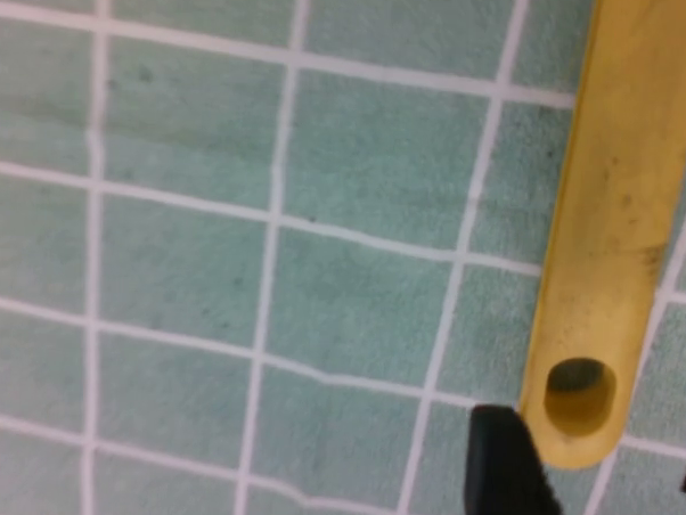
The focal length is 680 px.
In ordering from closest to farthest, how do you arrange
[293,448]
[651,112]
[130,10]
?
[651,112] < [130,10] < [293,448]

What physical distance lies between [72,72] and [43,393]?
0.10m

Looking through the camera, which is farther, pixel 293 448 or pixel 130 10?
pixel 293 448

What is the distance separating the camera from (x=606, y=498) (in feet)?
0.63

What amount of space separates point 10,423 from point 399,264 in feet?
0.43

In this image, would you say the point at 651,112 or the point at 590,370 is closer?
the point at 651,112

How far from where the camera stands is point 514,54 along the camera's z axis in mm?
159

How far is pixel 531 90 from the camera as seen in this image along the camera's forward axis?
16.0 cm

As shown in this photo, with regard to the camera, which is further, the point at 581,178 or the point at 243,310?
the point at 243,310

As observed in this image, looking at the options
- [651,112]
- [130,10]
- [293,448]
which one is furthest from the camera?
[293,448]

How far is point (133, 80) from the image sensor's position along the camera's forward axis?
172mm

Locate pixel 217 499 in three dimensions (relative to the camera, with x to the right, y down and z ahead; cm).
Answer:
(-3.8, 7.4, 20.9)

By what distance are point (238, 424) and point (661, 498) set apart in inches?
4.69

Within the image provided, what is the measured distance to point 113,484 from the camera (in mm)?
213

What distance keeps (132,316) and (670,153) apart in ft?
0.46

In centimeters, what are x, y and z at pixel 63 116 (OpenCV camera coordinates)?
(-7.2, -3.6, 17.8)

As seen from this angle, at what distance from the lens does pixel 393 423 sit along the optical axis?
0.19 metres

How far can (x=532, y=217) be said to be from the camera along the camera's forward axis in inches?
6.60

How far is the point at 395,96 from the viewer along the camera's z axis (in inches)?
6.45

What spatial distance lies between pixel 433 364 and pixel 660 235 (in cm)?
6.5

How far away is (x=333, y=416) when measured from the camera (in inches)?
7.62

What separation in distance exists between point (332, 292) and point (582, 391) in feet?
0.22

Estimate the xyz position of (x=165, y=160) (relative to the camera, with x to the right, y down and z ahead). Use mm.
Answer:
(-46, -25, 177)
